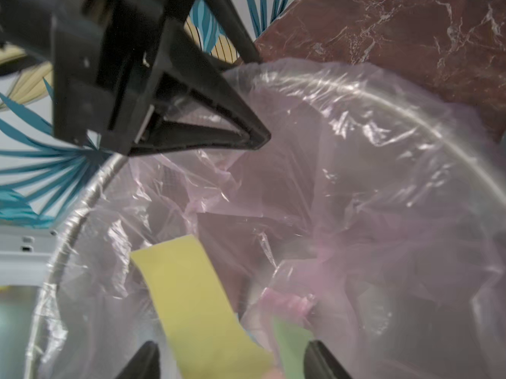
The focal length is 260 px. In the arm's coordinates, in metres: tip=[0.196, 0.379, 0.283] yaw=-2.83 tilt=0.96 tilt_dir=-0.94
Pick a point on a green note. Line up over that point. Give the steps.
Green note: at (294, 337)
Where the gripper would land: (298, 342)
Gap right in the image ≈ -0.004 m
Gap up in the image ≈ 0.003 m
Image right, in the arm's axes = (cos(yaw), sin(yaw)) = (cos(-2.83), sin(-2.83)) = (-0.952, -0.307)
Image up, in the arm's axes = (-sin(yaw), cos(yaw)) = (0.307, -0.952)
Move = gap right * image right + gap up * image up = -0.004 * (-0.952, -0.307) + 0.003 * (0.307, -0.952) = (0.005, -0.002) m
Goal = tip + move = (0.196, 0.379) + (0.005, -0.002) = (0.201, 0.377) m
Distance to move = sqrt(0.005^2 + (-0.002)^2) = 0.005 m
Already lined up (within 0.02 m)? 0.005 < 0.02, so yes
